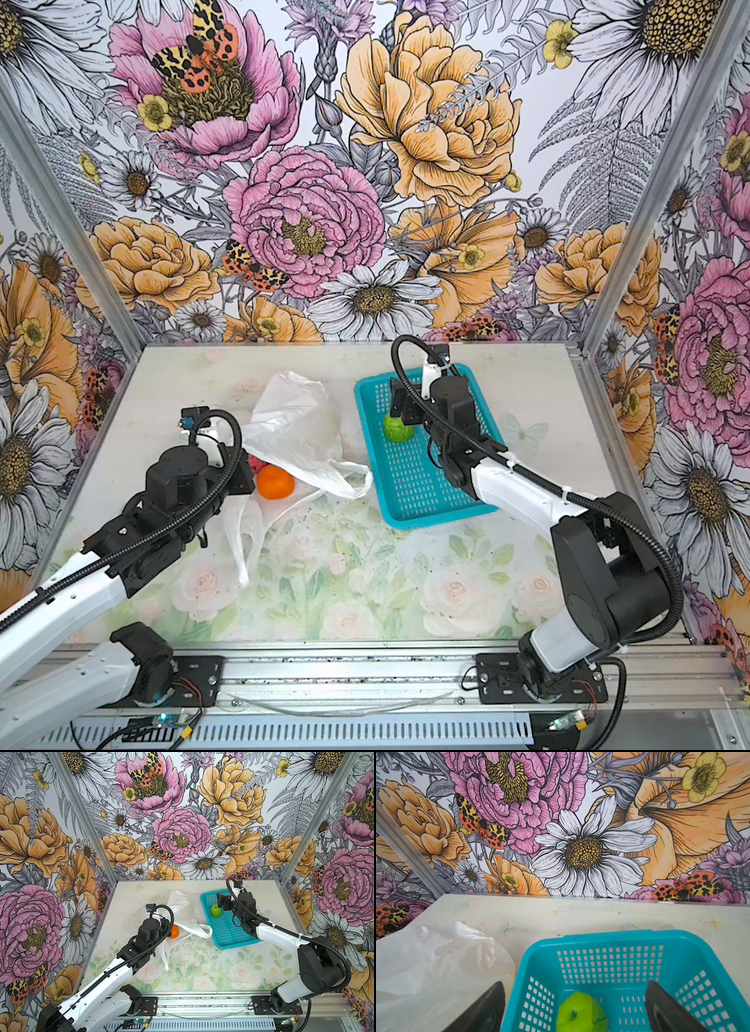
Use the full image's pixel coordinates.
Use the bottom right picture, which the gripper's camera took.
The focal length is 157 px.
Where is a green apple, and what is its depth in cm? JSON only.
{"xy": [580, 1012], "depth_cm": 21.1}
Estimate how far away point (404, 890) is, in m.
0.571
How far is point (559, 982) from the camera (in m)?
0.289
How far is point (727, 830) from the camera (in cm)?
30.3
